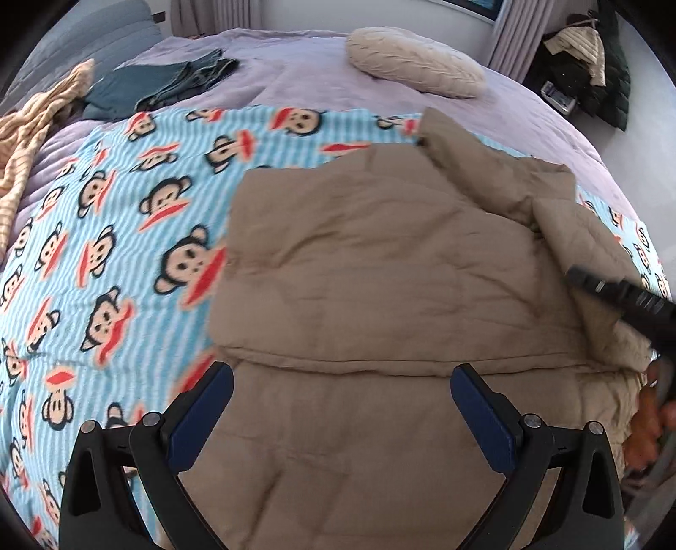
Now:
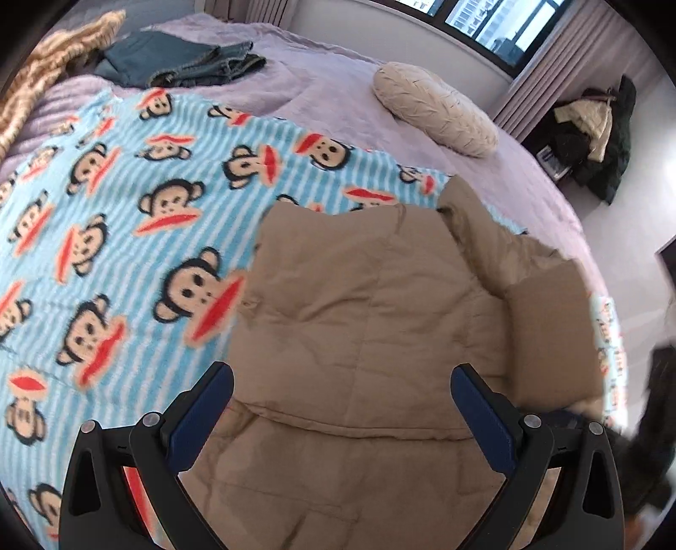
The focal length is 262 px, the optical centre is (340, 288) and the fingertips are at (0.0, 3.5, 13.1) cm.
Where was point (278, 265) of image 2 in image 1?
[247, 222]
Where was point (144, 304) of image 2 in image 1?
[147, 284]
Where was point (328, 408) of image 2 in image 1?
[301, 342]
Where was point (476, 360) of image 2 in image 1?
[476, 279]
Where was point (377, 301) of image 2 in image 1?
[344, 234]
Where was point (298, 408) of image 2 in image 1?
[271, 345]
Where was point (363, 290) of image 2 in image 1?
[328, 226]
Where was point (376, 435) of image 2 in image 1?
[357, 370]
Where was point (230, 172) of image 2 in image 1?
[211, 160]
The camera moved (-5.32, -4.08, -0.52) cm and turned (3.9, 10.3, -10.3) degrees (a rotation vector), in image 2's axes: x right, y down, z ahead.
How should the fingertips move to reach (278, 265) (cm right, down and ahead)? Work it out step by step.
In image 1: (247, 222)
Lens distortion: small
Corrected for the turn = (247, 222) rotated by (-3.9, -10.3, 10.3) degrees = (205, 215)
Parallax in x = 205 - 278 = -73 px
Pixels from centre = 205 - 340 = -135 px
Depth = (focal length · move right - pixels from centre · move ahead) / parallax = (262 · (-5.32) - (-135) · (-0.52)) / (-73) = (-1393.84 - 70.2) / (-73) = -1464.04 / (-73) = 20.1 cm
Right of the camera = (x - centre x) · depth / focal length = (278 - 340) · 20.1 / 262 = -4.8 cm
Down from the camera = (y - centre y) · depth / focal length = (265 - 288) · 20.1 / 262 = -1.8 cm
Offset = (right, down, depth) - fingertips = (-4.8, -1.8, 20.1) - (0.0, 3.5, 13.1) = (-4.8, -5.3, 7.0) cm
Between the fingers? no
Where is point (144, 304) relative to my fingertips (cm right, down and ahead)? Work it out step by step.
In image 1: (147, 284)
Lens distortion: too large to triangulate
Estimated depth ≈ 17.1 cm
Right of the camera ≈ -16.1 cm
Down from the camera ≈ 1.3 cm
Offset = (right, down, depth) - fingertips = (-16.1, 1.3, 17.1) - (0.0, 3.5, 13.1) = (-16.1, -2.2, 4.0) cm
Between the fingers? no
